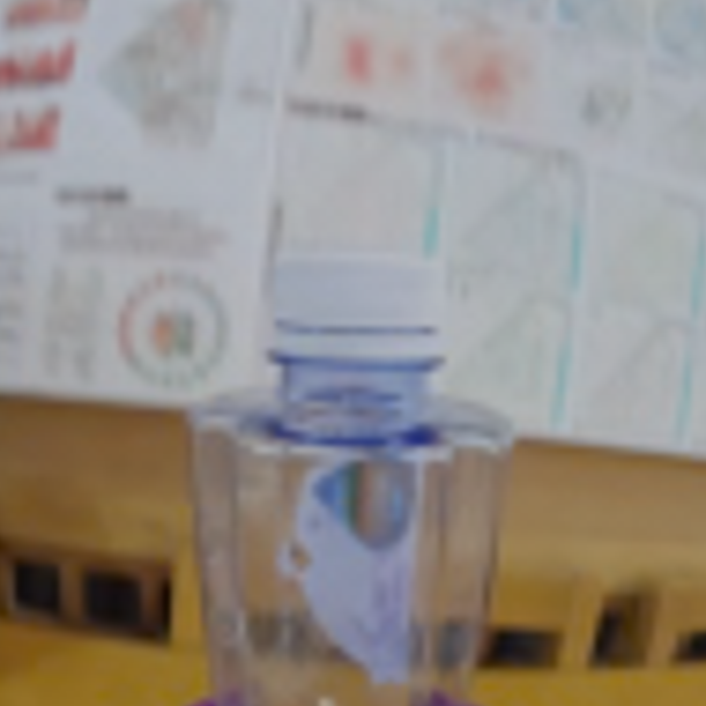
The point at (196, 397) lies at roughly nineteen inches from the camera.
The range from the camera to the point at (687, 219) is twenty inches.
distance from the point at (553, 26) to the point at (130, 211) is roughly fifteen inches
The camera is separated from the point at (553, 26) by twenty inches.
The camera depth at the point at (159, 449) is twenty inches.
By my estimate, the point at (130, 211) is nineteen inches from the camera.
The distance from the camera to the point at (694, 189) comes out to twenty inches.
